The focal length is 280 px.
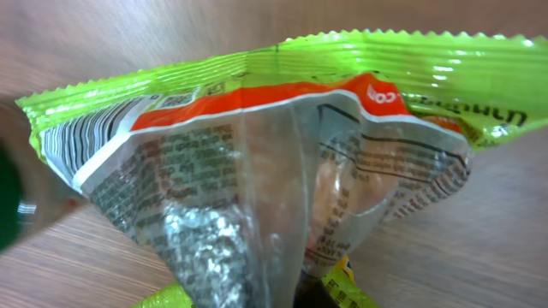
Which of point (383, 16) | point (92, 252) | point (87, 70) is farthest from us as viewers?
point (92, 252)

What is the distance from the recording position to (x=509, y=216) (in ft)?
0.486

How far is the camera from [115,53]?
14.8cm

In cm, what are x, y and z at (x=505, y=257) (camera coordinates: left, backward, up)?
(-12.9, -15.4, -5.8)

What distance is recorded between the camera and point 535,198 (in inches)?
5.69

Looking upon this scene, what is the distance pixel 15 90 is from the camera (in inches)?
6.26

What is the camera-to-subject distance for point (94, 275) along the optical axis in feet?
0.608

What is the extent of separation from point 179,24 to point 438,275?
0.656 ft

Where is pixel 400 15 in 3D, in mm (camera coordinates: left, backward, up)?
(-59, -130, 66)

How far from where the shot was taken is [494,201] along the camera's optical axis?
14.7 centimetres

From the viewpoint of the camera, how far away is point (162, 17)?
5.56 inches

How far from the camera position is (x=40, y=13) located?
14.7 cm

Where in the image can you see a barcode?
[82, 138]

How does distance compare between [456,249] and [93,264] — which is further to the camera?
[93,264]

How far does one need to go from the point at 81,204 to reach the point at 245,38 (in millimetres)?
144

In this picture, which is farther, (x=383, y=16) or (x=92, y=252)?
(x=92, y=252)

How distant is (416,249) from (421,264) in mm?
11
